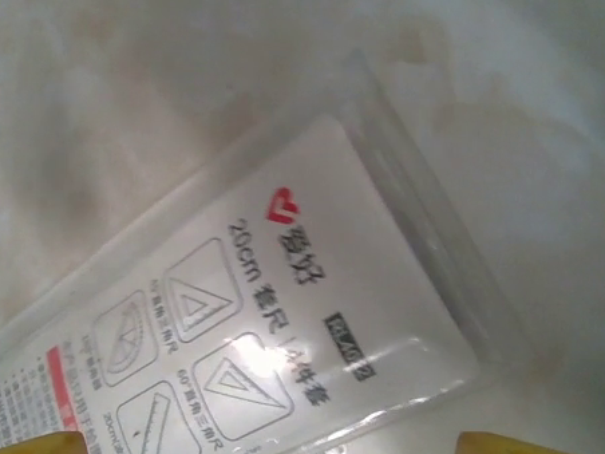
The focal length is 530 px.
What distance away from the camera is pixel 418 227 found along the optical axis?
13.4 cm

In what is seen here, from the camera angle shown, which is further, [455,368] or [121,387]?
[121,387]

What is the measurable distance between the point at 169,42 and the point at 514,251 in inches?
4.83

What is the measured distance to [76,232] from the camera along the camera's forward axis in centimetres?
18.3

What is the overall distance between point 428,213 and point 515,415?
0.051 metres

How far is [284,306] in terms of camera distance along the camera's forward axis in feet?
0.453

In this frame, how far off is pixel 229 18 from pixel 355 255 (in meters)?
0.084

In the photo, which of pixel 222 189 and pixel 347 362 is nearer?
pixel 347 362

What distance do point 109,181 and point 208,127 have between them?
1.69 inches

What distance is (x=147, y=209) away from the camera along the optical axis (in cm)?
17.0

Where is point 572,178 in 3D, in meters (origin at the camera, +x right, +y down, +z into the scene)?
(0.060, -0.011, 0.121)

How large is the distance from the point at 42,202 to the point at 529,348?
0.553 feet

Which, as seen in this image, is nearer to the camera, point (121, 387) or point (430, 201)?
point (430, 201)

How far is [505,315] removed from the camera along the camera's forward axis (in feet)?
0.406

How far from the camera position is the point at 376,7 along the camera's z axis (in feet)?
0.472

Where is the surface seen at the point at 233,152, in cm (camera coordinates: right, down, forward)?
(-2.1, -2.2, 15.8)

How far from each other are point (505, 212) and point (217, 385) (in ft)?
0.285

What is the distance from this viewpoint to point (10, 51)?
0.206 m

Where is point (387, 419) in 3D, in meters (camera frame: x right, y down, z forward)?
(0.022, 0.049, 0.133)

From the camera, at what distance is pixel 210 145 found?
162 millimetres

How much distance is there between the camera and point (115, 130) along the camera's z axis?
0.179m
